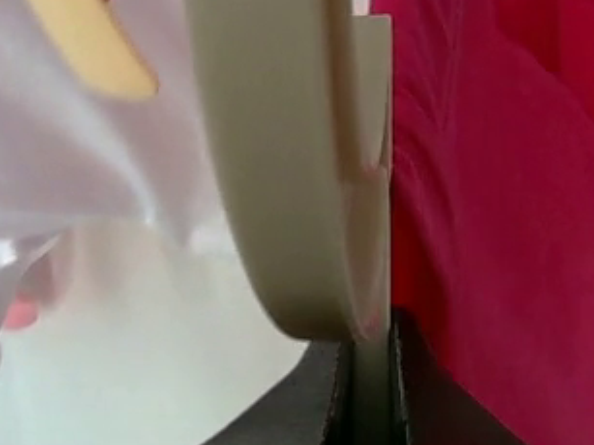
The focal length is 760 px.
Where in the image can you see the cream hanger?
[264, 35]

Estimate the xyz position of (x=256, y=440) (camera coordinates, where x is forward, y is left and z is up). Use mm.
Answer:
(81, 4, -23)

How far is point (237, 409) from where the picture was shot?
24.13 inches

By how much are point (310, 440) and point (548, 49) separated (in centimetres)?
45.2

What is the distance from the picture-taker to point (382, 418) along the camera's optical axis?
102mm

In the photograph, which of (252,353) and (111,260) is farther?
(111,260)

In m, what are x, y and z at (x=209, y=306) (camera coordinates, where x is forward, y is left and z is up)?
(0.625, 0.069, -0.068)

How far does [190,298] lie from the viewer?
2.082 ft

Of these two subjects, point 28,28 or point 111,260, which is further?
point 111,260

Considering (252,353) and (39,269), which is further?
(39,269)

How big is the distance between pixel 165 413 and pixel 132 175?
0.23 m

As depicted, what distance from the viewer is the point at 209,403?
2.052ft

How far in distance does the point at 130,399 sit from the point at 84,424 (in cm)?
5.9

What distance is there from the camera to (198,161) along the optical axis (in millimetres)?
591

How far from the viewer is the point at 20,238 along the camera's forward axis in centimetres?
45.6

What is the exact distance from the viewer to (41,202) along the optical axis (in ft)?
1.52

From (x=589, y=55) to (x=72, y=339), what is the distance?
49.6 centimetres

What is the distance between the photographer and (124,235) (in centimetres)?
66.9
